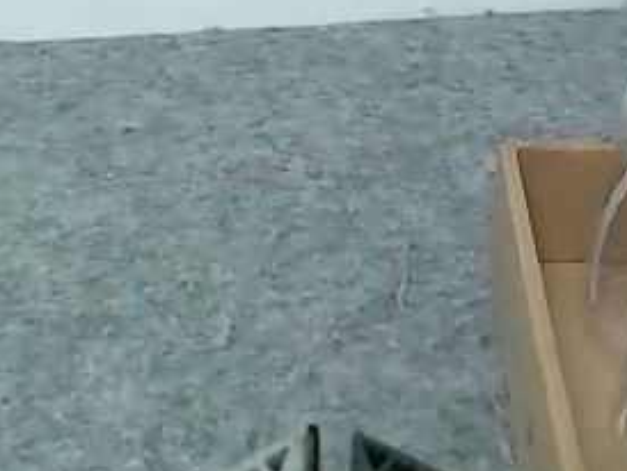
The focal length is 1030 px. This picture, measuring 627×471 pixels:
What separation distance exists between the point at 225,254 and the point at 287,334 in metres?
0.05

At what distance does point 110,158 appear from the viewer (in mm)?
457

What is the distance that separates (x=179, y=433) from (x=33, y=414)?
52 millimetres

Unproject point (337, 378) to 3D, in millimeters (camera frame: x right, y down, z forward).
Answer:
(8, 51, 370)

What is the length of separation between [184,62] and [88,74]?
0.143ft

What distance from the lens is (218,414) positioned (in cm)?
36.2

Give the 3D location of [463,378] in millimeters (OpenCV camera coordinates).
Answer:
(53, 51, 364)

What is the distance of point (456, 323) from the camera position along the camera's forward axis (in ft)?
1.25

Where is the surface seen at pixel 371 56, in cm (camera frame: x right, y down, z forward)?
(2.8, -8.6, 50.3)

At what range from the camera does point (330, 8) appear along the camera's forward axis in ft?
1.82

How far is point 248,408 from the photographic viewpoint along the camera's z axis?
36.3 cm

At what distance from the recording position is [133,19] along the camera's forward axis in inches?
21.70

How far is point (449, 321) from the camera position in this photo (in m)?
0.38

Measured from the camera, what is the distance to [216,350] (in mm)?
382

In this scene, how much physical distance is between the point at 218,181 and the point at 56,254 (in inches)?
2.82

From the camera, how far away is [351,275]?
40.2cm
